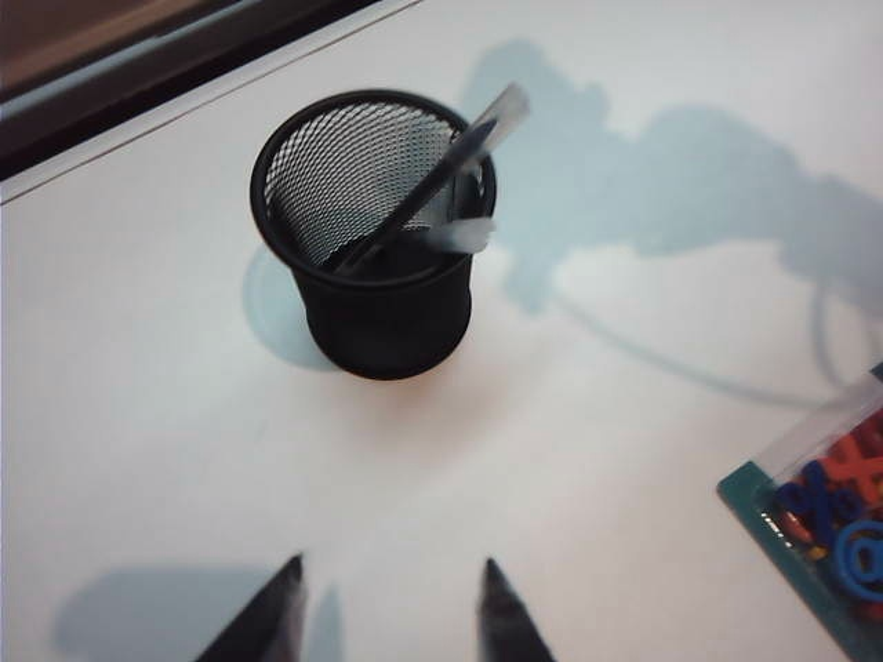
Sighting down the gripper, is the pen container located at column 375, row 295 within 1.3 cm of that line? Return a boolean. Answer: false
